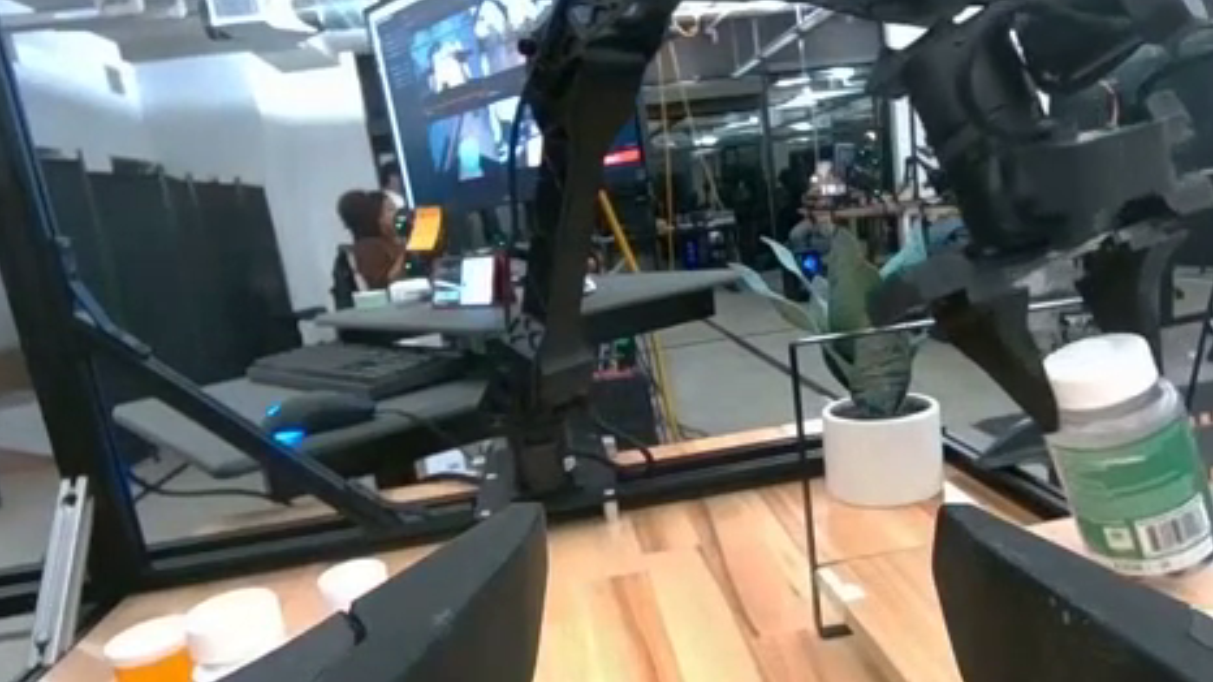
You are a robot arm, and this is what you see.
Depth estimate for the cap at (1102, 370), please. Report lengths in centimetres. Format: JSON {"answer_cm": 41.1}
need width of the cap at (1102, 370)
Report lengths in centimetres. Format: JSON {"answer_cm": 4.9}
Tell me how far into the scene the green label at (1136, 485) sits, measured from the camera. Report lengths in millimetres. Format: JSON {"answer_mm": 412}
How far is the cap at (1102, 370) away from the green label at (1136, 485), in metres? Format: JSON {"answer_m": 0.059}
